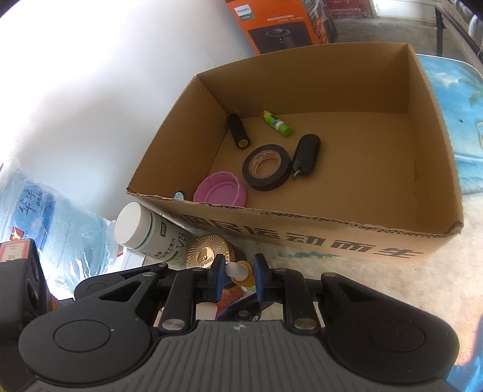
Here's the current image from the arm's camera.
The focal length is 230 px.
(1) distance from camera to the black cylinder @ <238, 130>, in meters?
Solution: 0.346
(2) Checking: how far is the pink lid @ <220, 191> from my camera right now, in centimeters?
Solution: 31.9
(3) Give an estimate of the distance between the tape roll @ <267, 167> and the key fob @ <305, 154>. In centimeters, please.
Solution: 5.7
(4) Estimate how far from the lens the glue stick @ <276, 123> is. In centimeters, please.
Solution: 31.7
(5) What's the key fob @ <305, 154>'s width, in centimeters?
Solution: 2.9
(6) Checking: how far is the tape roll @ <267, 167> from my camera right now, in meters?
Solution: 0.304
